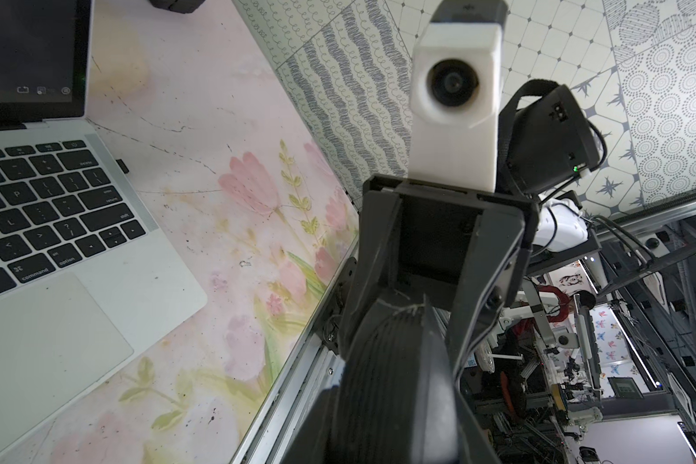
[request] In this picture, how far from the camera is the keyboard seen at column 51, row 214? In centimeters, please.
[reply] 25.7
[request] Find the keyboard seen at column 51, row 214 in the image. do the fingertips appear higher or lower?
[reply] lower
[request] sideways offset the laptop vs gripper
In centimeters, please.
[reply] left 26.5
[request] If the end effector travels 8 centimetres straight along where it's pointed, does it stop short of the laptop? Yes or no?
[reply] yes
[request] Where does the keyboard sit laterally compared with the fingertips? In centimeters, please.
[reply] left 28.9
